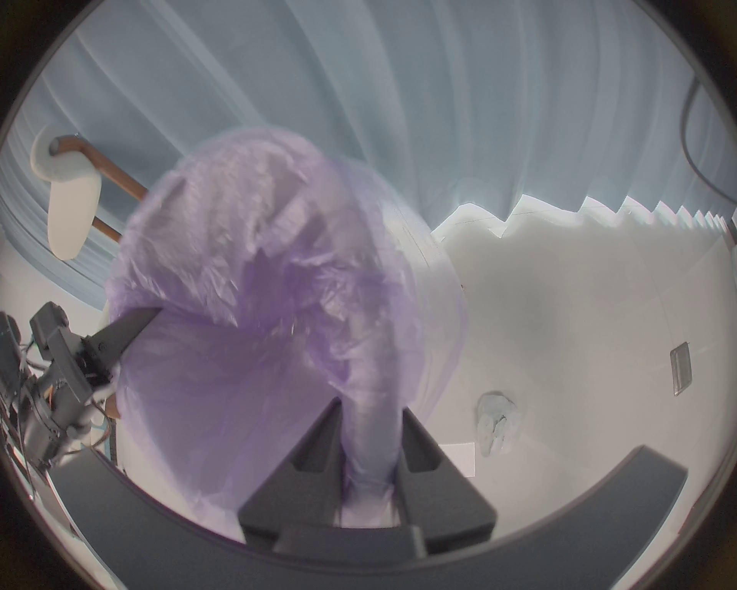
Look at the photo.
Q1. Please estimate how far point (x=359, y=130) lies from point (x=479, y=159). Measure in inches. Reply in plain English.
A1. In the real scene, point (x=359, y=130) and point (x=479, y=159) are separated by 11 inches, point to point.

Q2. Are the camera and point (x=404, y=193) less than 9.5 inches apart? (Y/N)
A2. N

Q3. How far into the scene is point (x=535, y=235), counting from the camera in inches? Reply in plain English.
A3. The camera's distance to point (x=535, y=235) comes out to 17 inches.

